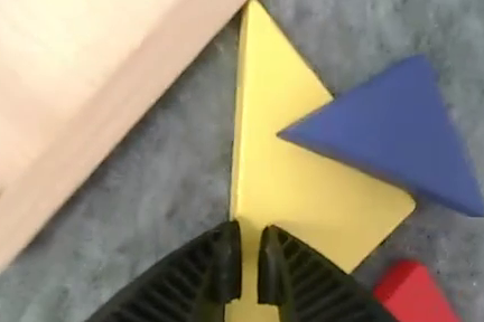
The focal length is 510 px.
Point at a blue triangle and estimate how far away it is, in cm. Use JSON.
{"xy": [390, 130], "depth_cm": 13.4}
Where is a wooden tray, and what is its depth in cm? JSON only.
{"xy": [64, 5], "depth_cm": 11.6}
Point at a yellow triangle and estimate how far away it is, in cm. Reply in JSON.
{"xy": [326, 202], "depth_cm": 14.0}
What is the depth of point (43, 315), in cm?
12.5
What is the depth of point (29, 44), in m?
0.115
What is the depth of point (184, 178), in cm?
13.2
